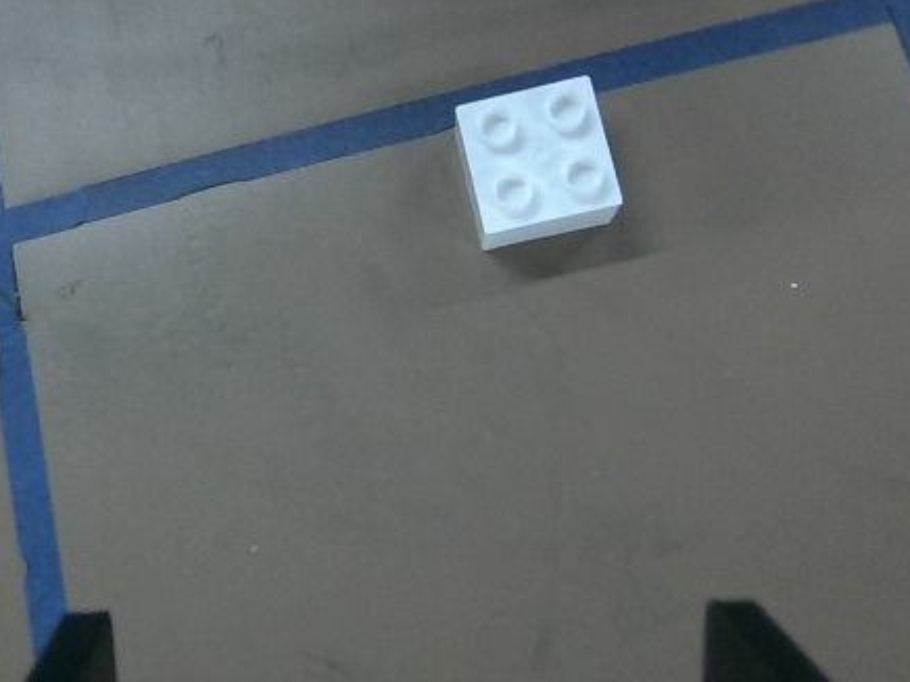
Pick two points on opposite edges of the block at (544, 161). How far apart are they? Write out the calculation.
Real size ≈ 3.3 cm
Opposite edges: (465, 179), (608, 147)
Apparent size = √((608 - 465)² + (179 - 147)²) = 147 px
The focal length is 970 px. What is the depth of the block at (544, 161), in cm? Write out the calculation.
Distance = focal length × real size / apparent size = 970 × 3.3 / 147 = 21.8 cm
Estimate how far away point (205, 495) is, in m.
0.24
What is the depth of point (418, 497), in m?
0.23
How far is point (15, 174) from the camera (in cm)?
25.9
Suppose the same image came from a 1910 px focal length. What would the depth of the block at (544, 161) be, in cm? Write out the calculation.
Distance = focal length × real size / apparent size = 1910 × 3.3 / 147 = 42.9 cm
